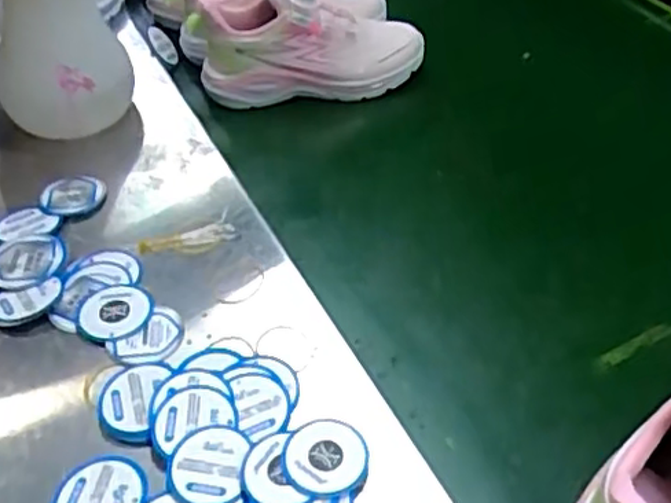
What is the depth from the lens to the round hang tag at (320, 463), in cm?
44.0
